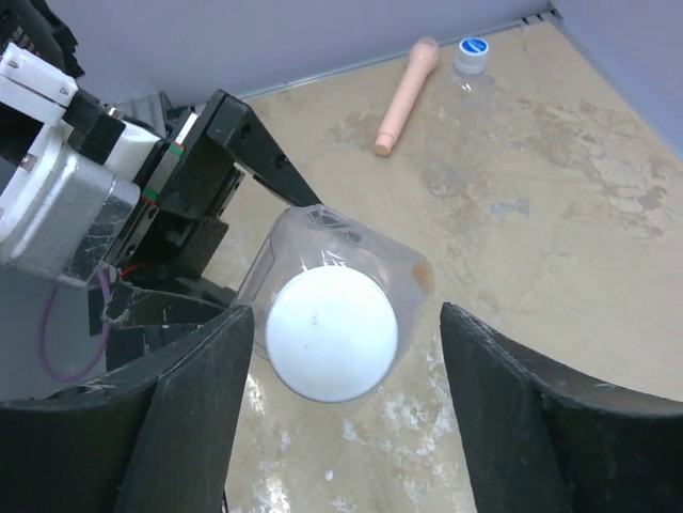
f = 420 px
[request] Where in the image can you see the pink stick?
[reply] [406, 94]
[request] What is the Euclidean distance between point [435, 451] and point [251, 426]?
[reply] Approx. 19.9 centimetres
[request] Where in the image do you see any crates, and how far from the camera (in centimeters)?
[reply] Not in frame
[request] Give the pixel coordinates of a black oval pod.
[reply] Can't see any black oval pod
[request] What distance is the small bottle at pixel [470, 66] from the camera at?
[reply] Approx. 42.0 centimetres
